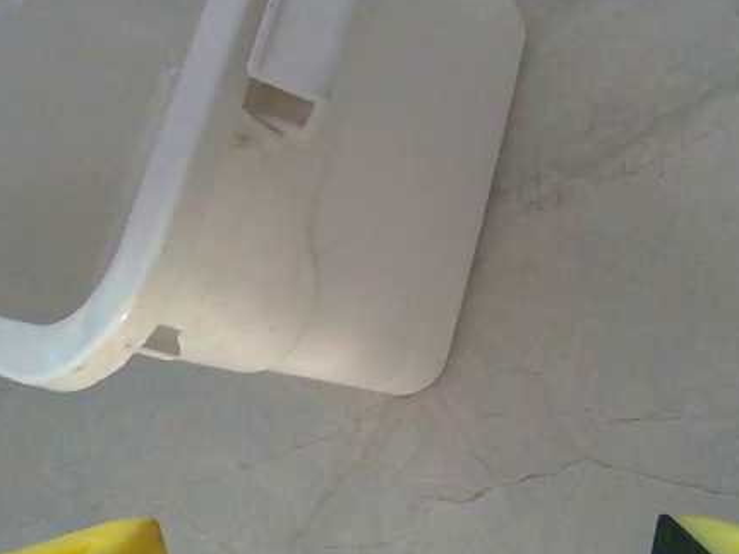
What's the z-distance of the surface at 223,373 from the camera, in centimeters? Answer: 36.2 centimeters
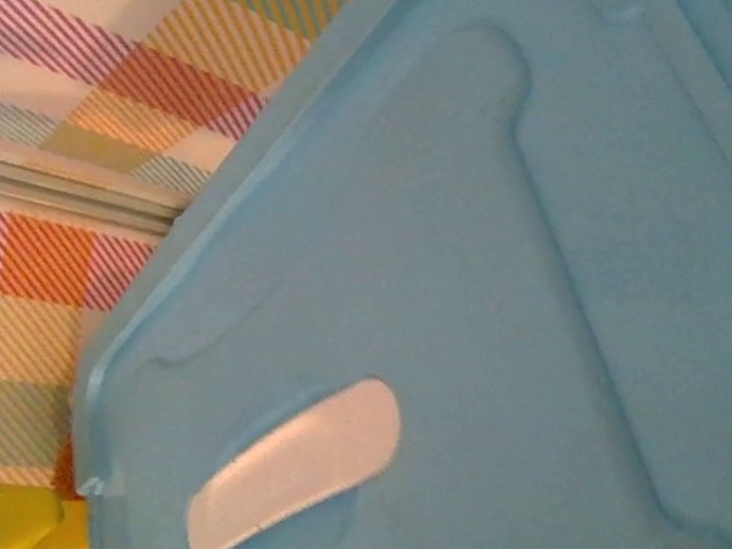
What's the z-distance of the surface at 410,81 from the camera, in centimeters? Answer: 18.7 centimeters
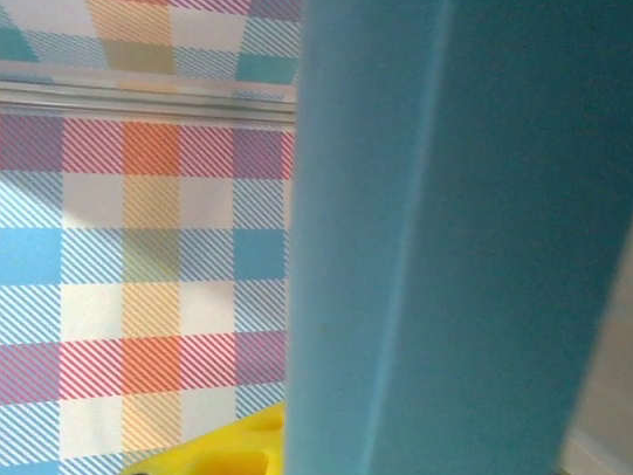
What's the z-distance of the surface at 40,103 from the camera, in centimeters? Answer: 71.3 centimeters
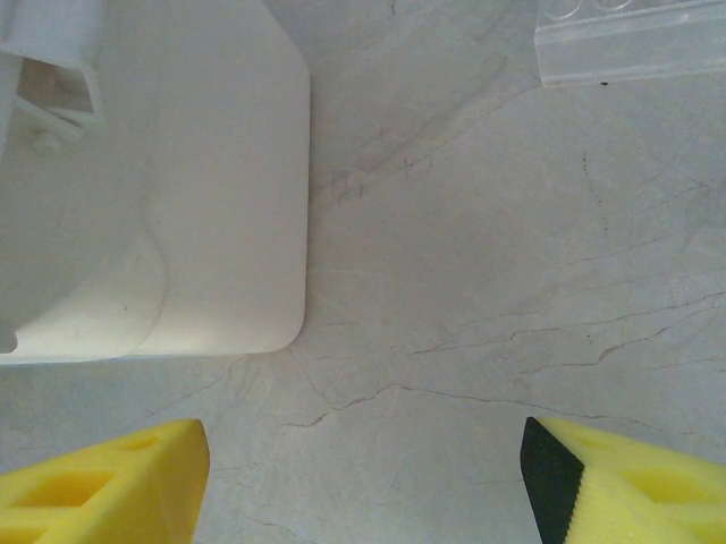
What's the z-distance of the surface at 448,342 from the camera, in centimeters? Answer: 20.8 centimeters
